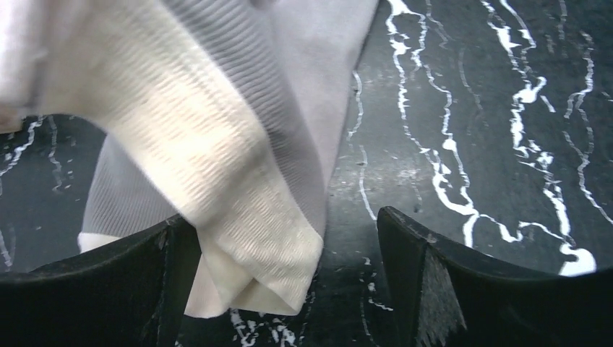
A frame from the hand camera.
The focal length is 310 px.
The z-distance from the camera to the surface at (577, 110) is 18 centimeters.
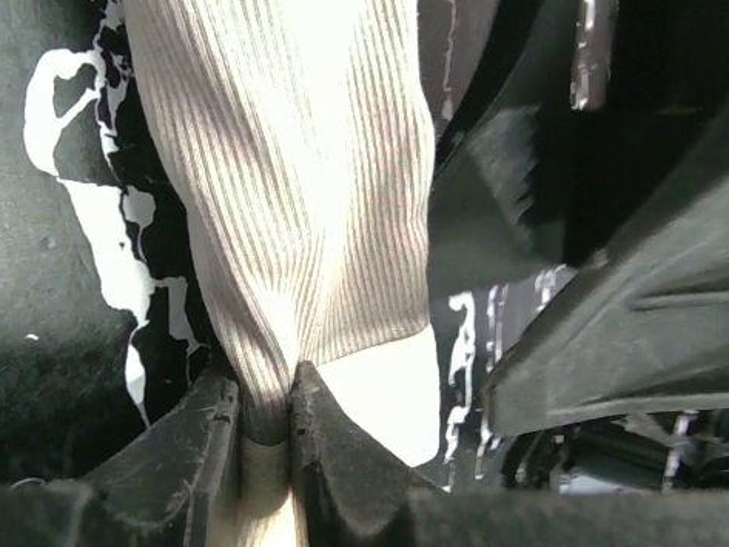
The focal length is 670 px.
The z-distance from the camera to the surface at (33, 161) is 10 centimeters.
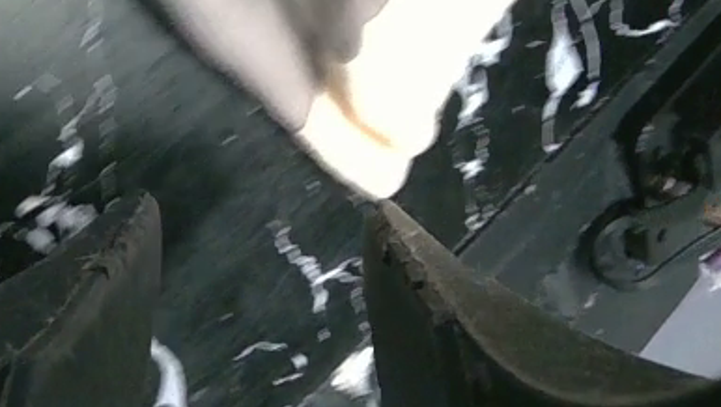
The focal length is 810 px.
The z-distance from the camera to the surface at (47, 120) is 13 centimeters.
